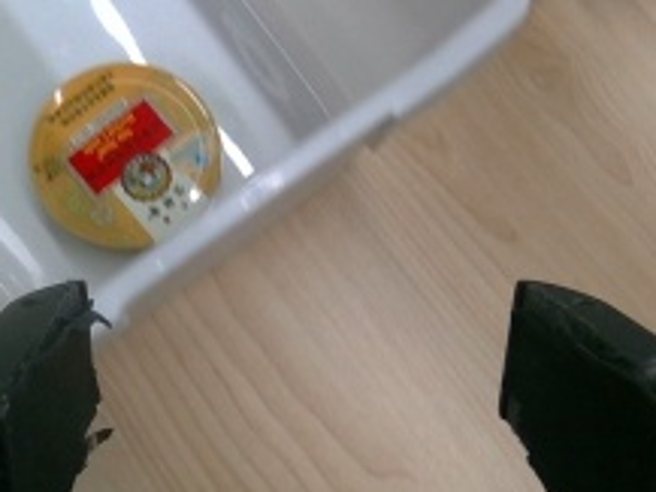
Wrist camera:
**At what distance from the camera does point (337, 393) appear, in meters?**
Depth: 0.260 meters.

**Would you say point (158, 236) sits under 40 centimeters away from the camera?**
Yes.

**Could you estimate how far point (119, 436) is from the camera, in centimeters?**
Estimated at 24.1 centimeters.

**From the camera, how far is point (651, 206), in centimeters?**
About 30.1 centimeters.

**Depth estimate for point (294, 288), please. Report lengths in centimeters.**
Somewhere near 26.4 centimeters.

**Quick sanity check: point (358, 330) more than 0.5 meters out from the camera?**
No.

